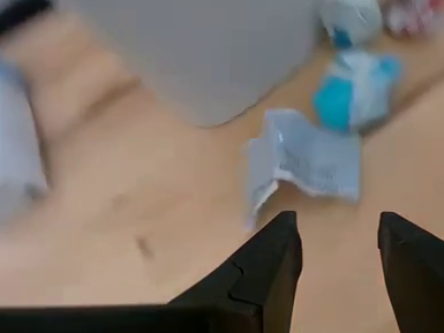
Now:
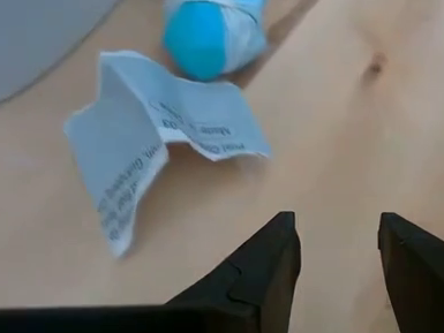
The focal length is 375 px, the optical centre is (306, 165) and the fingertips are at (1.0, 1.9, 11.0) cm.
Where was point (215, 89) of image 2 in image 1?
[340, 141]
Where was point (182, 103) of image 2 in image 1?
[311, 149]
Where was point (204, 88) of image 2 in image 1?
[334, 139]
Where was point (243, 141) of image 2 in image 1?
[340, 185]
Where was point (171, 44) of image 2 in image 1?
[317, 106]
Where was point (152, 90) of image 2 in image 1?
[291, 139]
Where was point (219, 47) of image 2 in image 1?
[345, 112]
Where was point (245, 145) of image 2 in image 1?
[339, 188]
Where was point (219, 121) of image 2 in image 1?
[329, 167]
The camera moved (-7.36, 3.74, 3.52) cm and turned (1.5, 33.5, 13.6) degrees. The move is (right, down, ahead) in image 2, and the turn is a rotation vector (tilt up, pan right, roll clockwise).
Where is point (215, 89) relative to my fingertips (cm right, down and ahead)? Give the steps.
Same point in image 1: (340, 141)
Lens distortion: small
Without the rotation = (340, 141) rotated by (-1.5, -33.5, -13.6) degrees = (100, 169)
Shift in x = 100 − 215 = -115 px
Pixels from centre = 100 − 306 = -206 px
Depth = (focal length × move right − pixels from centre × move ahead) ÷ shift = (375 × (-7.36) − (-206) × 3.52) ÷ (-115) = (-2760 − (-725.12)) ÷ (-115) = -2034.88 ÷ (-115) = 17.7 cm
Right of the camera = (x − centre x) × depth ÷ focal length = (215 − 306) × 17.7 ÷ 375 = -4.3 cm
Down from the camera = (y − centre y) × depth ÷ focal length = (89 − 165) × 17.7 ÷ 375 = -3.6 cm
From the fingertips = (right, down, depth) − fingertips = (-4.3, -3.6, 17.7) − (1.0, 1.9, 11.0) = (-5.3, -5.5, 6.7) cm
Between the fingers? no
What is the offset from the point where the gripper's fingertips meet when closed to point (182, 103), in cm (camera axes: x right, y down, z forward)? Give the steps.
Same point in image 1: (311, 149)
Lens distortion: small
Without the rotation = (311, 149) rotated by (-1.5, -33.5, -13.6) degrees = (64, 186)
Shift in x = 64 − 182 = -118 px
Pixels from centre = 64 − 306 = -242 px
Depth = (focal length × move right − pixels from centre × move ahead) ÷ shift = (375 × (-7.36) − (-242) × 3.52) ÷ (-118) = (-2760 − (-851.84)) ÷ (-118) = -1908.16 ÷ (-118) = 16.2 cm
Right of the camera = (x − centre x) × depth ÷ focal length = (182 − 306) × 16.2 ÷ 375 = -5.4 cm
Down from the camera = (y − centre y) × depth ÷ focal length = (103 − 165) × 16.2 ÷ 375 = -2.7 cm
From the fingertips = (right, down, depth) − fingertips = (-5.4, -2.7, 16.2) − (1.0, 1.9, 11.0) = (-6.4, -4.6, 5.2) cm
Between the fingers? no
